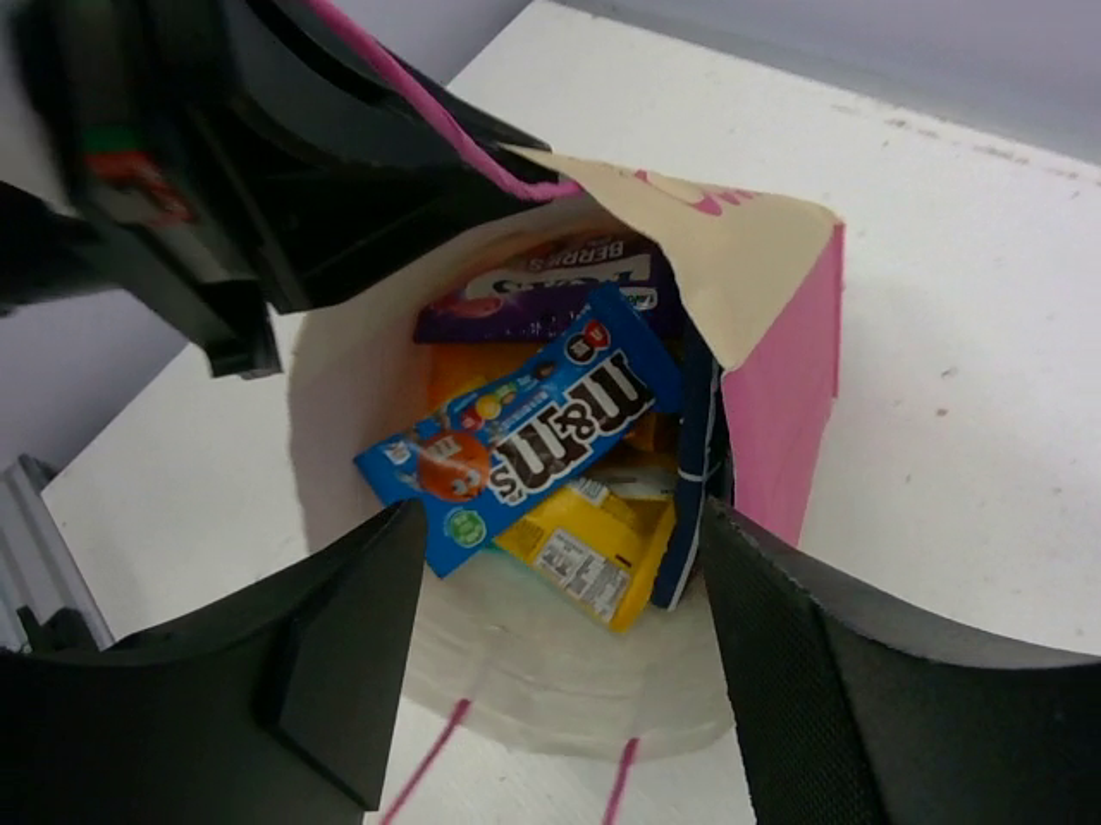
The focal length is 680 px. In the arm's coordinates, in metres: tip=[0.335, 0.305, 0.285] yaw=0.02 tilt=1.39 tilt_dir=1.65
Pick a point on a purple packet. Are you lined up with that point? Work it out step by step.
Purple packet: pixel (528, 296)
Going straight down, the gripper lands at: (685, 646)
Gap right in the picture: about -0.047 m
Gap up in the picture: about 0.144 m
Picture right, in the arm's axes = (cos(yaw), sin(yaw)) = (cos(0.02), sin(0.02)) = (1.000, 0.020)
Picture up, in the arm's axes = (-sin(yaw), cos(yaw)) = (-0.020, 1.000)
Move = gap right * picture right + gap up * picture up = -0.047 * (1.000, 0.020) + 0.144 * (-0.020, 1.000) = (-0.050, 0.143) m
New position = tip + move = (0.335, 0.305) + (-0.050, 0.143) = (0.285, 0.448) m
Length of the move = sqrt((-0.050)^2 + 0.143^2) = 0.151 m
Lined up (within 0.02 m)? 0.151 >= 0.02, so no
